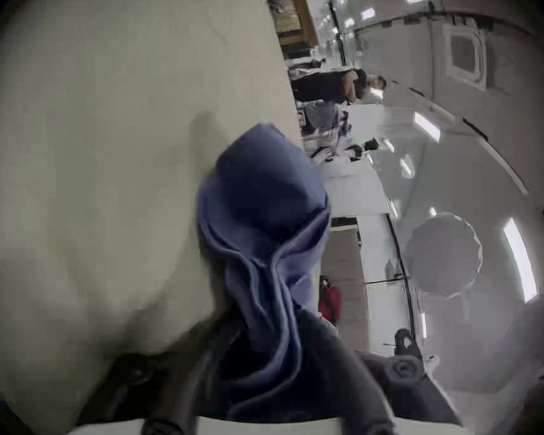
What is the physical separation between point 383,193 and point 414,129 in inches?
158.32

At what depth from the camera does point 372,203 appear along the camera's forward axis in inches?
117.70

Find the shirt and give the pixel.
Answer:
(261, 238)

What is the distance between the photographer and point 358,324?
0.97 meters

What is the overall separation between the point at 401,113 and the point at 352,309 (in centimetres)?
636.8

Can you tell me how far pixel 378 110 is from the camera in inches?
177.42

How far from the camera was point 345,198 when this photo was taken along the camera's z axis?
10.612ft

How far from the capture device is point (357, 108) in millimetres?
4687

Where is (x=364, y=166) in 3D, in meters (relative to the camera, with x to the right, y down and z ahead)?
(2.055, -1.140, 3.594)

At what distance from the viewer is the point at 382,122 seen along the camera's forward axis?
4.71 m

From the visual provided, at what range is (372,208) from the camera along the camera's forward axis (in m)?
2.93

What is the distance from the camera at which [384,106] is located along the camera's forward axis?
4352mm

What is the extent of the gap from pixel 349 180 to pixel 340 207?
0.75 m

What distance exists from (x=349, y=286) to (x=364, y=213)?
7.007 feet

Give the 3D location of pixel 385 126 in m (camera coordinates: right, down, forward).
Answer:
(3.790, -3.034, 4.745)
